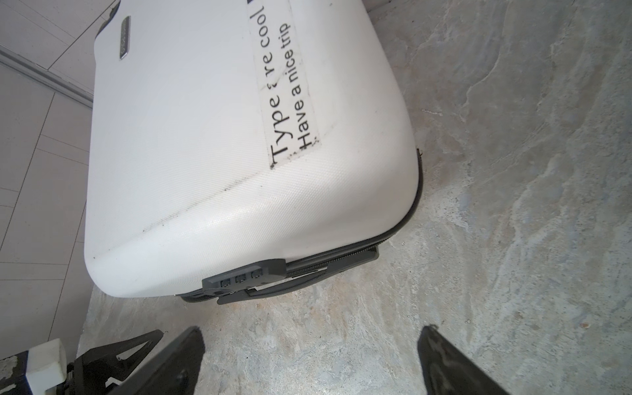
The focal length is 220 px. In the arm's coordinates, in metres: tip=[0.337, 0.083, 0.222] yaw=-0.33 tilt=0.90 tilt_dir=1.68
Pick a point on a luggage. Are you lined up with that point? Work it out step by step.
Luggage: at (255, 173)
Spot straight below the gripper: (382, 307)
Offset right in the picture ≈ -0.029 m
Offset up in the picture ≈ 0.080 m
Picture right, in the arm's axes = (cos(yaw), sin(yaw)) = (cos(-0.33), sin(-0.33)) = (0.946, -0.324)
Picture up, in the arm's axes = (-sin(yaw), cos(yaw)) = (0.324, 0.946)
Move = offset right × picture right + offset up × picture up = -0.029 × (0.946, -0.324) + 0.080 × (0.324, 0.946) = (-0.002, 0.085) m
New position = tip + move = (0.337, 0.083) + (-0.002, 0.085) = (0.335, 0.168) m
Distance to move = √((-0.002)² + 0.085²) = 0.085 m
Lined up (within 0.02 m)? 0.085 ≥ 0.02, so no
